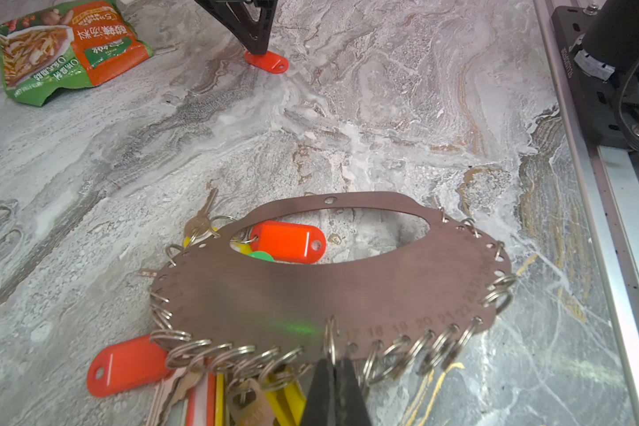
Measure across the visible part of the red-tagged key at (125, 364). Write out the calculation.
Physical size ≈ 2.2 cm
Opposite edges: (119, 344), (132, 388)
Size in pixels = √((132 − 119)² + (388 − 344)²) = 46 px
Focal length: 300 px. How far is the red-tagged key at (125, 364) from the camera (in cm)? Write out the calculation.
Depth = focal length × physical size ÷ size in pixels = 300 × 2.2 ÷ 46 = 14.3 cm
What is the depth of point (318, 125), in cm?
25.2
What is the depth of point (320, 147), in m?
0.238
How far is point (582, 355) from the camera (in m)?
0.158
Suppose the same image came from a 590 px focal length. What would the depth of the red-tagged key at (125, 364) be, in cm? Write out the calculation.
Depth = focal length × physical size ÷ size in pixels = 590 × 2.2 ÷ 46 = 28.2 cm
